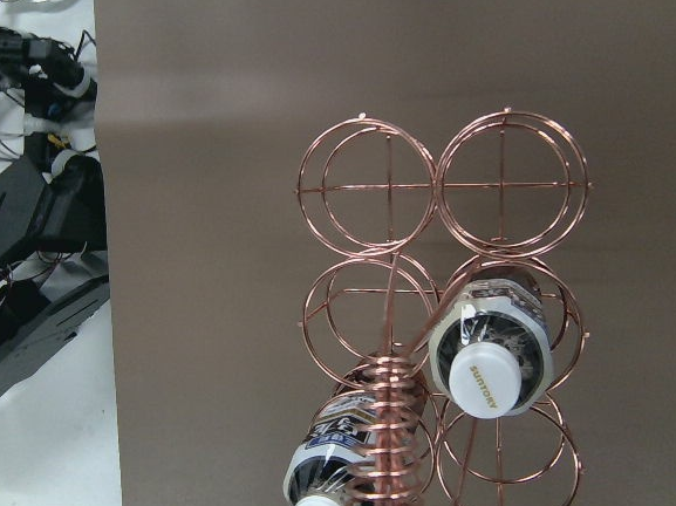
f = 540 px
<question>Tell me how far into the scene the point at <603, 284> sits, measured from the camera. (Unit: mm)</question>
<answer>514 mm</answer>
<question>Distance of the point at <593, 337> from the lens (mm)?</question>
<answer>522 mm</answer>
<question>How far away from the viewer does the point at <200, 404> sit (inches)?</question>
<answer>24.0 in</answer>
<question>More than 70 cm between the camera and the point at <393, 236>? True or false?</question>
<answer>False</answer>
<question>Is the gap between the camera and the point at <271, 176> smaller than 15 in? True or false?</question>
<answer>False</answer>
